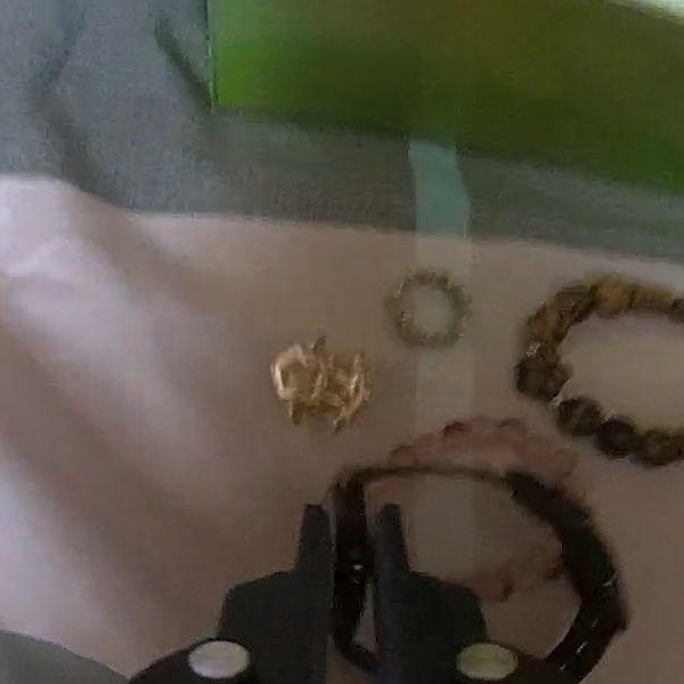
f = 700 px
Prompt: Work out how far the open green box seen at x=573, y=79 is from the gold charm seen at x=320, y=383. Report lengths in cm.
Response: approx 10.4 centimetres

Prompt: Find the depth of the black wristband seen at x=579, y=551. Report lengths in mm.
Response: Somewhere near 161 millimetres.

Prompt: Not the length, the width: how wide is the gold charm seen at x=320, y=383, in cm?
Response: Something like 2.2 centimetres.

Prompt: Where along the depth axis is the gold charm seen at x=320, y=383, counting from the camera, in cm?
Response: 16.1 centimetres or so.

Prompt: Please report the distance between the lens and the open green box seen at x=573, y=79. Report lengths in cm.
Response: Estimated at 17.1 centimetres.

